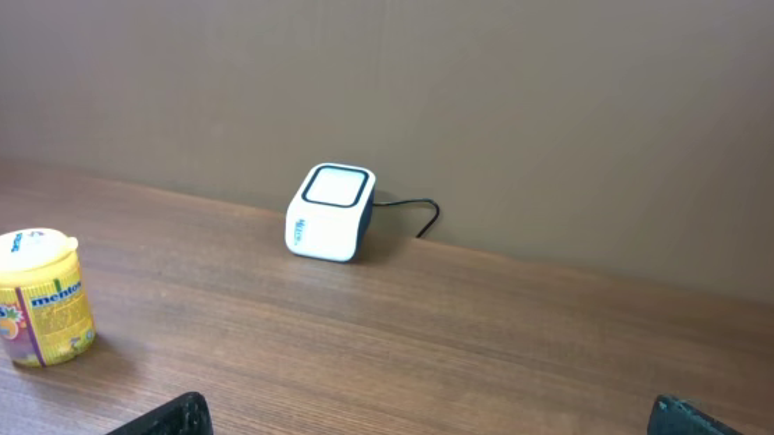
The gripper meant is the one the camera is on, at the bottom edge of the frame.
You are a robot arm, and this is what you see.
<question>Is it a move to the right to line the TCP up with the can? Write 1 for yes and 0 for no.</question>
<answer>0</answer>
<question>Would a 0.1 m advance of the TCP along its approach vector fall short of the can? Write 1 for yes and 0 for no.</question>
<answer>1</answer>
